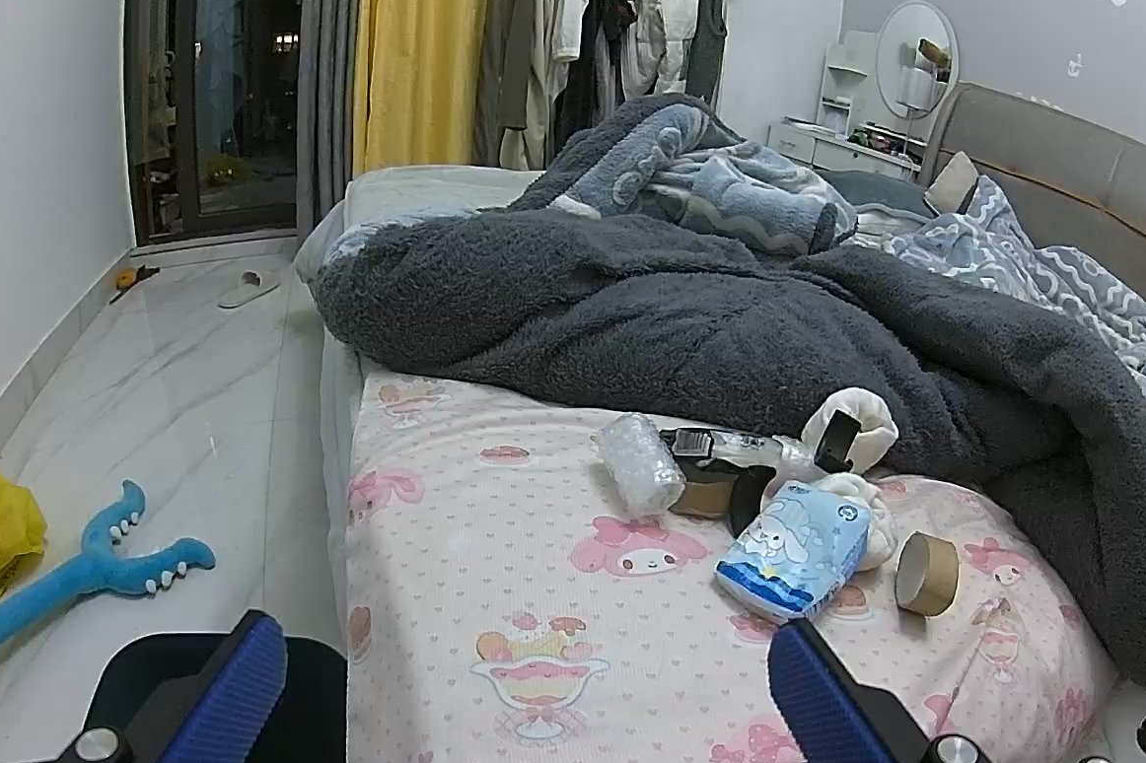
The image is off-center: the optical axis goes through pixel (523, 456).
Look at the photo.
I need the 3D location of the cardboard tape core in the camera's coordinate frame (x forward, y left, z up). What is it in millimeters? [260, -211, -65]
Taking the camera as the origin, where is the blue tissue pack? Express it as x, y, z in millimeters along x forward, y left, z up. [281, -135, -50]
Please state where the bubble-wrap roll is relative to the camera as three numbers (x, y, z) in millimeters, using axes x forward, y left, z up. [329, -62, -6]
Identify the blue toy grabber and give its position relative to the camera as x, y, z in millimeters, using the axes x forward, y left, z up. [705, 688, -203]
